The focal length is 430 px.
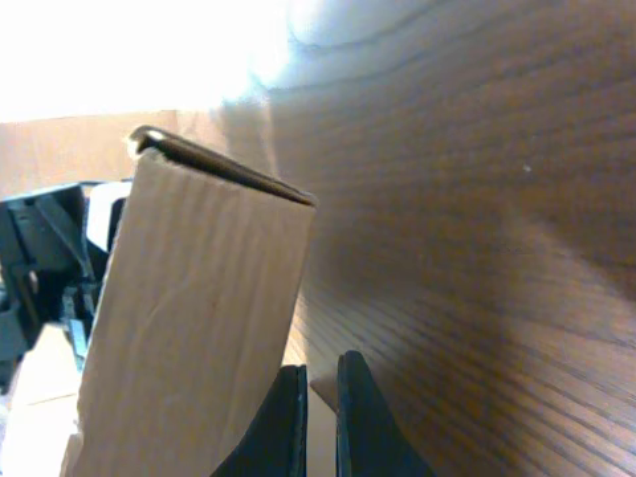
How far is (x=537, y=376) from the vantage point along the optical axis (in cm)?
10.6

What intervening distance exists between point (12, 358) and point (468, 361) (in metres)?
0.35

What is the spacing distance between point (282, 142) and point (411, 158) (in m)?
0.14

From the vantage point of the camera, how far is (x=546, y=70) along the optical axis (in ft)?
0.29

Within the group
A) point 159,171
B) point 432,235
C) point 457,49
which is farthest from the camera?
point 432,235

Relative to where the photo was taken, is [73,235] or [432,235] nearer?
[432,235]

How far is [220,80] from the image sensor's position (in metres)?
0.40

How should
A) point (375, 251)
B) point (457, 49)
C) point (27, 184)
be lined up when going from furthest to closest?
1. point (27, 184)
2. point (375, 251)
3. point (457, 49)

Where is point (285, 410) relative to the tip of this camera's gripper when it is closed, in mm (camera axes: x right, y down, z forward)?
(-3, -6, -24)

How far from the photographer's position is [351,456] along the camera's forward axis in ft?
0.20

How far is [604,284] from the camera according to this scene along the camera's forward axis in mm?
85

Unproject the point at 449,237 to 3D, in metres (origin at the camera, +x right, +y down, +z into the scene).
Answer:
(0.039, 0.000, 0.128)

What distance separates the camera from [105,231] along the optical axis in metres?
0.28

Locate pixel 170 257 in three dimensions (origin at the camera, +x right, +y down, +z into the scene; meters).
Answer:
(-0.029, 0.004, 0.084)

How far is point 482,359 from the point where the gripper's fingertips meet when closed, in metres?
0.06

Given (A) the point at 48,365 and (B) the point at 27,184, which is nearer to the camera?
(B) the point at 27,184

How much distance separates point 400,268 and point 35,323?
0.33 meters

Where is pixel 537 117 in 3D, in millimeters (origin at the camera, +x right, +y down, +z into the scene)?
(47, -26, 93)

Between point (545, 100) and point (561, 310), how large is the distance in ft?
0.15

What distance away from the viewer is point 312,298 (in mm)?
262

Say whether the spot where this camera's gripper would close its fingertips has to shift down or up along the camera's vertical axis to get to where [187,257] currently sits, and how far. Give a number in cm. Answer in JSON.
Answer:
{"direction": "up", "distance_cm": 3.1}

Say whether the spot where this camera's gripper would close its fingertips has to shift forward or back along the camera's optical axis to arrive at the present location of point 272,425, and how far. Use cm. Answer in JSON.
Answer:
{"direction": "back", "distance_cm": 3.0}

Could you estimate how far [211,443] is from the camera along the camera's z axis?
92mm

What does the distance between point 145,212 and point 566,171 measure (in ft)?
0.28

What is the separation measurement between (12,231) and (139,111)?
2.253ft

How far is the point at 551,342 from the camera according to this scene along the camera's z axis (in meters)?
0.10
